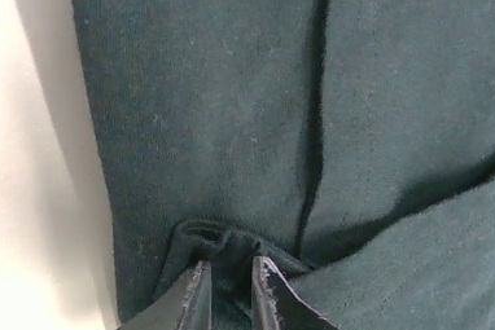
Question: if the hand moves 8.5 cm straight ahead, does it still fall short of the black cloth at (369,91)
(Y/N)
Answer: N

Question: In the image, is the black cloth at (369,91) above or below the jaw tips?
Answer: above

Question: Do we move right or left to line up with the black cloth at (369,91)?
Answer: right

